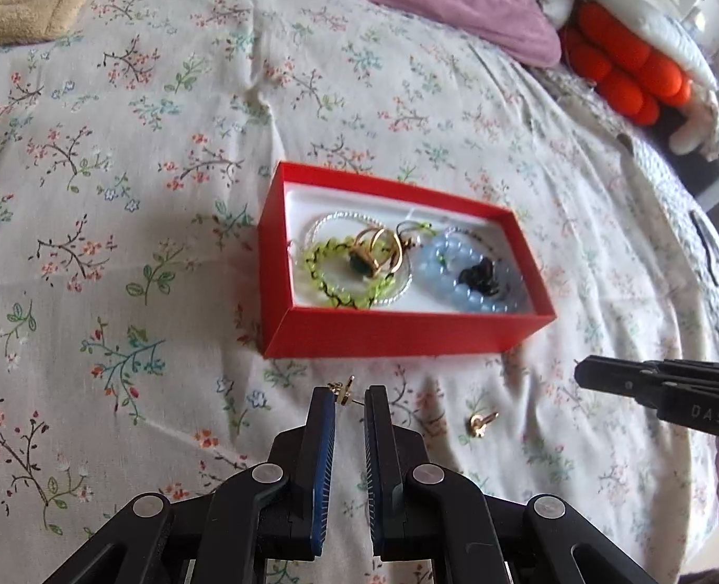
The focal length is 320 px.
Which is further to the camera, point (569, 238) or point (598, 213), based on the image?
point (598, 213)

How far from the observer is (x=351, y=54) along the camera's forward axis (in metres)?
0.338

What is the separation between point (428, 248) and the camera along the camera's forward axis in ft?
0.771

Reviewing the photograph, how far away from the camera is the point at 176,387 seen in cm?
17.0

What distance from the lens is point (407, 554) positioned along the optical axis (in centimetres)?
6.2

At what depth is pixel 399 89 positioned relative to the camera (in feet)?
1.192

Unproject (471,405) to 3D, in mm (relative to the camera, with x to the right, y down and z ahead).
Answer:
(74, 75, 238)

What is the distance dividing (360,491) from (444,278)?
0.433 feet

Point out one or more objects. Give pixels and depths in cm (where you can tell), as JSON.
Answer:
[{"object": "small gold earring", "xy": [343, 389]}, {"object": "blue bead bracelet", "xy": [469, 275]}, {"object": "red jewelry box", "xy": [396, 330], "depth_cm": 19.5}, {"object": "green bead bracelet", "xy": [338, 275]}, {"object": "gold ring", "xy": [381, 249]}]

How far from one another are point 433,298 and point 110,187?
8.55 inches

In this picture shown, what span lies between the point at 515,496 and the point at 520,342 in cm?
11.6

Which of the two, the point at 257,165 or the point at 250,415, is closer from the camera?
the point at 250,415

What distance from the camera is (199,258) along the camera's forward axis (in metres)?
0.207

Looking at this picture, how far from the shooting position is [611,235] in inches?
16.80

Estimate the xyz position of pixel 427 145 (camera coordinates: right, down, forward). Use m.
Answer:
(0.066, -0.142, 0.348)

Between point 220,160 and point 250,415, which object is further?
point 220,160

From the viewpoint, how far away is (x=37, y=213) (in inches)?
6.90

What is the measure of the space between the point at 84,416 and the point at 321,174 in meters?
0.184
